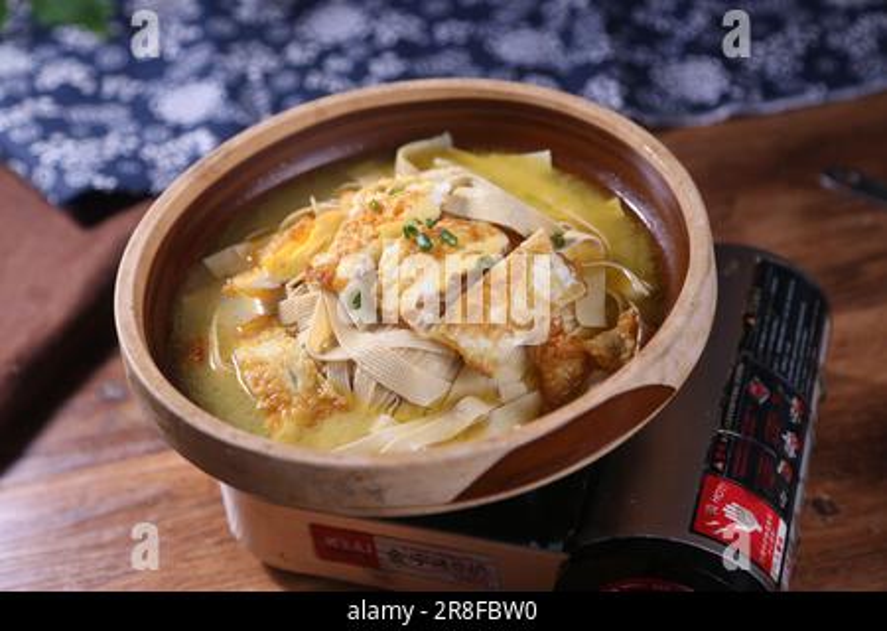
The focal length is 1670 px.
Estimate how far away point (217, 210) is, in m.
0.83
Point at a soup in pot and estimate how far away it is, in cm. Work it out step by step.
Position in the image: (416, 300)
Edge pixels: (172, 344), (657, 261)
Apparent size = √((657 - 172)² + (344 - 261)²) = 492 px
True size ≈ 22.4 cm
Distance from the camera = focal length × true size / apparent size = 1670 × 22.4 / 492 = 76.0 cm
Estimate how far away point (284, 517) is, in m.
0.80
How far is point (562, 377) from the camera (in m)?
0.74
